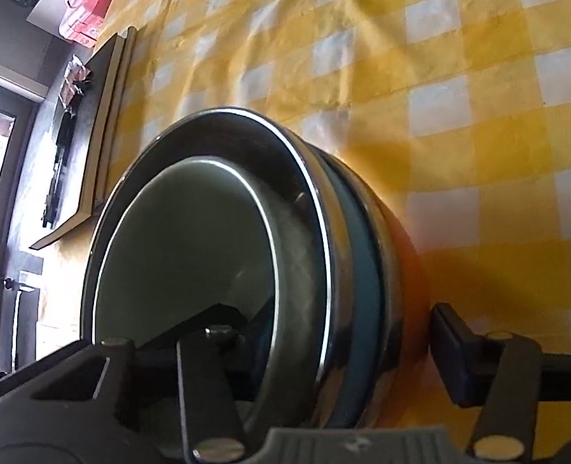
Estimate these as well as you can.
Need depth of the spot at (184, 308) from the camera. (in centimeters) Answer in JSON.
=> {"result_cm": 17.1}
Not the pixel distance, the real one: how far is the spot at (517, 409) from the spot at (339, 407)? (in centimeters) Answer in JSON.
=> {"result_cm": 4.8}
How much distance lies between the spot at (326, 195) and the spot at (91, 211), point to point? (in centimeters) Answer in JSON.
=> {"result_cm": 34.2}
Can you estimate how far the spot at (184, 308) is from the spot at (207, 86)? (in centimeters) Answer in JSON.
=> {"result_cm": 21.2}
